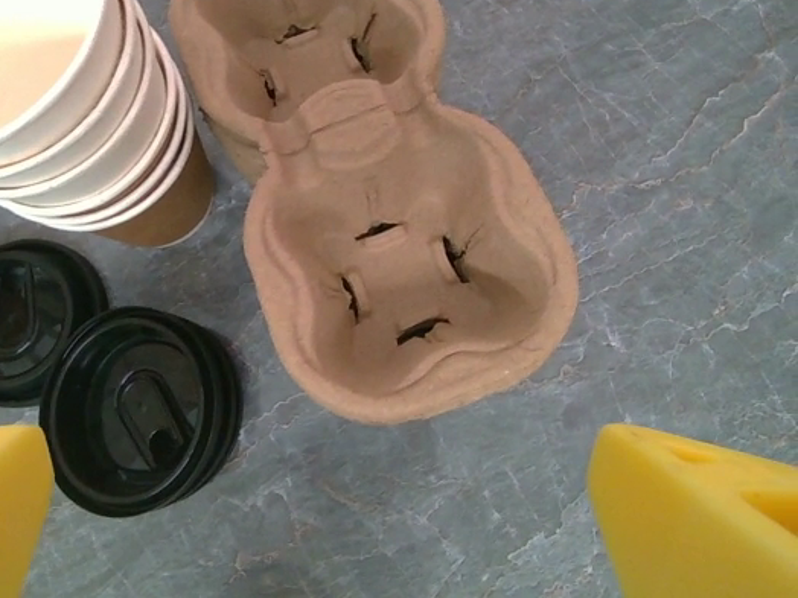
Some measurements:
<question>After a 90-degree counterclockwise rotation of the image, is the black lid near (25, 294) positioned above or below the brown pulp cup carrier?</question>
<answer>below</answer>
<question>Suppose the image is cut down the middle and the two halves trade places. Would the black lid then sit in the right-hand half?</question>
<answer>yes</answer>
